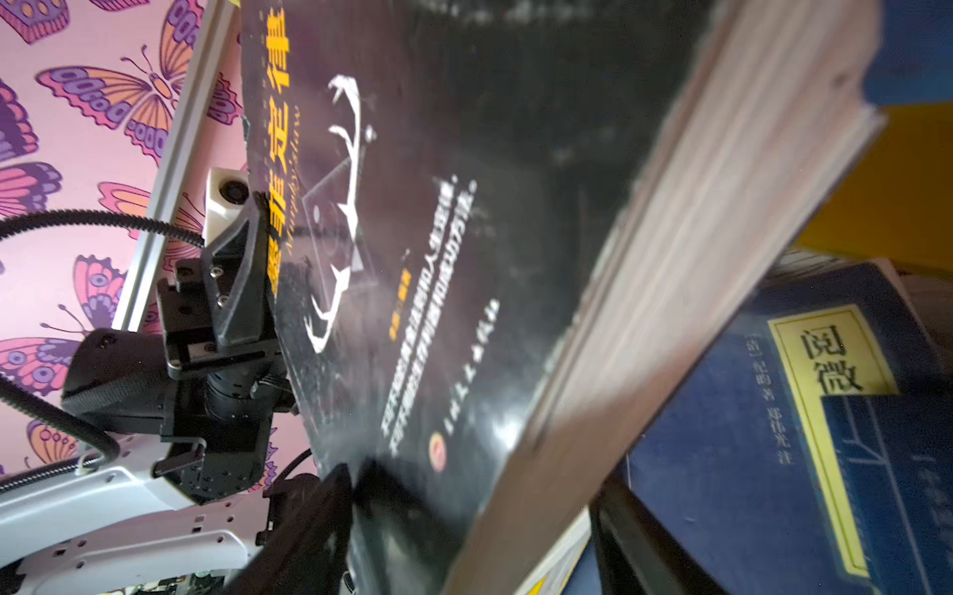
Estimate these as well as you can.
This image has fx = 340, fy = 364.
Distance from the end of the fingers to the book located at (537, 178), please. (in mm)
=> approx 83 millimeters
